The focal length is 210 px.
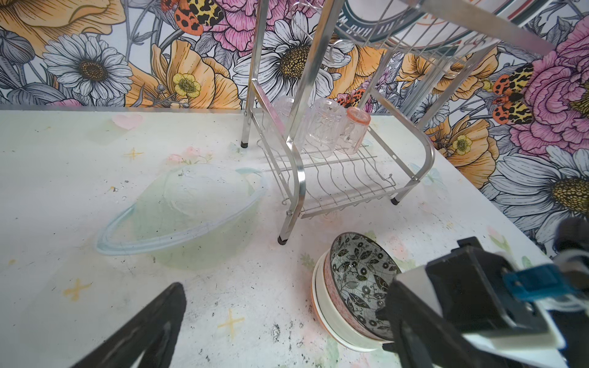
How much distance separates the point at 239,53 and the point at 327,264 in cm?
47.1

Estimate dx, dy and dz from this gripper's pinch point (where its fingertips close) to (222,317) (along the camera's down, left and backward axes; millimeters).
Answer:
(119, 82, -173)

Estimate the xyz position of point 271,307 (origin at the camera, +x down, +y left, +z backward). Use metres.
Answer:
(0.171, 0.021, -0.290)

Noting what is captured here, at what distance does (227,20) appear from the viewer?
434 millimetres

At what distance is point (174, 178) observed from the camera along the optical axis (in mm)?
375

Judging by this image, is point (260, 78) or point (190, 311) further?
point (260, 78)

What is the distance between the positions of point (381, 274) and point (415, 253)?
0.610ft

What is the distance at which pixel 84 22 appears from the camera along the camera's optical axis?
0.36 m

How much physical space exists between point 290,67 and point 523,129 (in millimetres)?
699

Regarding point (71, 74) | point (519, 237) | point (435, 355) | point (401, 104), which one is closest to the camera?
point (435, 355)

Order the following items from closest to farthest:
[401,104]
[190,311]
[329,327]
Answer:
[329,327]
[190,311]
[401,104]

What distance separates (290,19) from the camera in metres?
0.48

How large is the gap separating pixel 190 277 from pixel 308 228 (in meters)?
0.21

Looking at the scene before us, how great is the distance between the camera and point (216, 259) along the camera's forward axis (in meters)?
0.31

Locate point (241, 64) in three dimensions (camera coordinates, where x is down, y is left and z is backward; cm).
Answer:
(-25.8, 11.1, -50.9)

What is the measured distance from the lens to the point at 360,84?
2.311 feet

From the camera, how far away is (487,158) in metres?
0.68

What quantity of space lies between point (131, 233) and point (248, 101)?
0.28m

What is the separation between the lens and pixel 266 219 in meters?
0.38

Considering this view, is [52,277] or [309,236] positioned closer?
[52,277]

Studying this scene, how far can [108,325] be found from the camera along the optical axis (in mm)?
234

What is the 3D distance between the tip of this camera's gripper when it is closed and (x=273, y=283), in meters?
0.24

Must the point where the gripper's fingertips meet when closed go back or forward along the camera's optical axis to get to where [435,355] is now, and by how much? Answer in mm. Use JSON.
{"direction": "back", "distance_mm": 27}

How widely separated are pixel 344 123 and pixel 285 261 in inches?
10.69

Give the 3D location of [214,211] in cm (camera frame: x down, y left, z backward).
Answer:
(5.6, 12.6, -35.7)

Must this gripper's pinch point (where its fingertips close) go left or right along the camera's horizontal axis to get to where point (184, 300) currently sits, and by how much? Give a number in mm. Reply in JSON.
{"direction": "left", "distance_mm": 47}

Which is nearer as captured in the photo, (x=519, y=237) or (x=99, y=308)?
(x=99, y=308)
